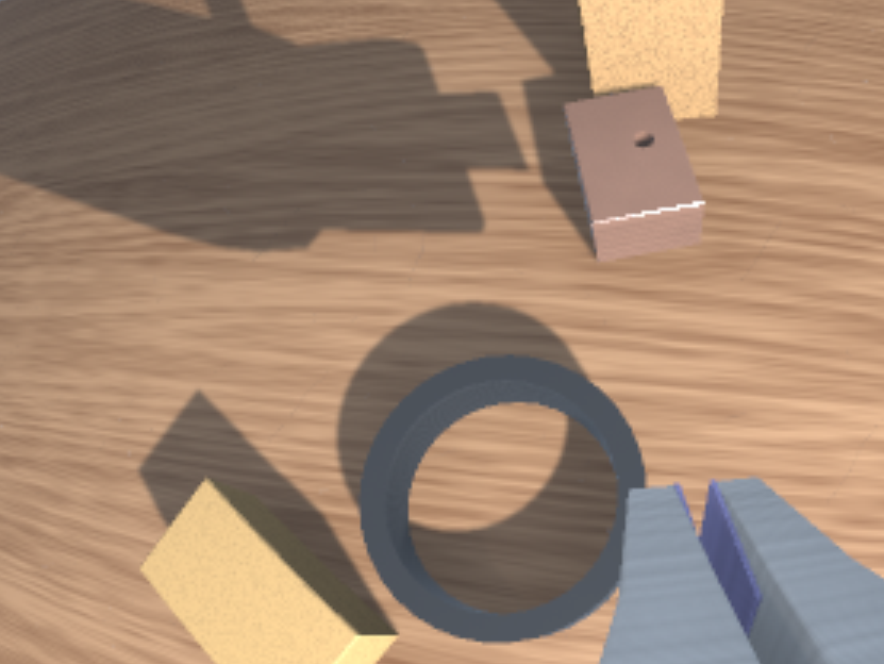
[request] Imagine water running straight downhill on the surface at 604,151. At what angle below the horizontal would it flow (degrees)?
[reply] 0°
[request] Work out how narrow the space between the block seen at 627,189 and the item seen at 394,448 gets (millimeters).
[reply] 52 mm
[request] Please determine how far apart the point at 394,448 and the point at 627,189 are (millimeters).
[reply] 123 mm
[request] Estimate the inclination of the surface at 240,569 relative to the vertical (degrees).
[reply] 90°
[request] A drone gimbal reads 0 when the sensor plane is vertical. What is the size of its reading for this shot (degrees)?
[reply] 61°
